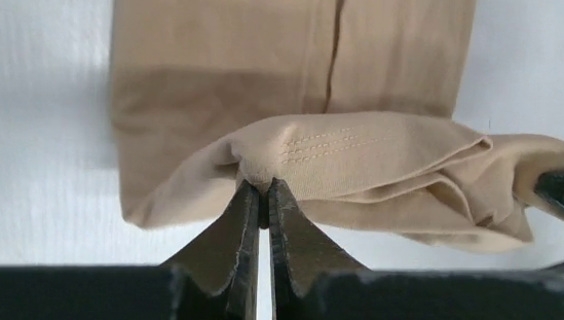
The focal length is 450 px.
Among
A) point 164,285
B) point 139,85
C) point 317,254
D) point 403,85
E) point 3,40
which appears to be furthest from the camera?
point 403,85

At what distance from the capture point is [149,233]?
246mm

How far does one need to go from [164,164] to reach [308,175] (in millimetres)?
90

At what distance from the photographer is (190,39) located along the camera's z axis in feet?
0.740

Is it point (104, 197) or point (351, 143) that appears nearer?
point (351, 143)

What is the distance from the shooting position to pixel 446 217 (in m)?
0.238

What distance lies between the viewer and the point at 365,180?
198mm

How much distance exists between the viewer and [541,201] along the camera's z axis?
0.252m

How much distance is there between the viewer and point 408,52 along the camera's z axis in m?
0.310

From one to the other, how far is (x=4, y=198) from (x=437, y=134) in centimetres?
20.5

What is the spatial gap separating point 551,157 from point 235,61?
180 millimetres

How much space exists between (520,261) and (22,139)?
0.483 m

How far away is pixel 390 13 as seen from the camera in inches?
11.47

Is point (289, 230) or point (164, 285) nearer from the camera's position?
point (164, 285)

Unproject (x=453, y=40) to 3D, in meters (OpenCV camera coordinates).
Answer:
(0.126, -0.089, 0.331)

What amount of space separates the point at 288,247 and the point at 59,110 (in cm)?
16.1

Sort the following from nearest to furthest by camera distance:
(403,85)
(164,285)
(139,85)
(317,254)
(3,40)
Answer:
1. (164,285)
2. (317,254)
3. (3,40)
4. (139,85)
5. (403,85)

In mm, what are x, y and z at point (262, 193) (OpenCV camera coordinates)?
(-6, 10, 133)

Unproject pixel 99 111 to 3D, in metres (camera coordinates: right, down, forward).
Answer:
(-0.090, -0.024, 0.214)

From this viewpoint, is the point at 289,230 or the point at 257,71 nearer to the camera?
the point at 289,230

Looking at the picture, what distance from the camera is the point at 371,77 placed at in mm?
298

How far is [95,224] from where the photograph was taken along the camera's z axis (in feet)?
0.752

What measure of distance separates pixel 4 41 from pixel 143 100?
0.212 ft
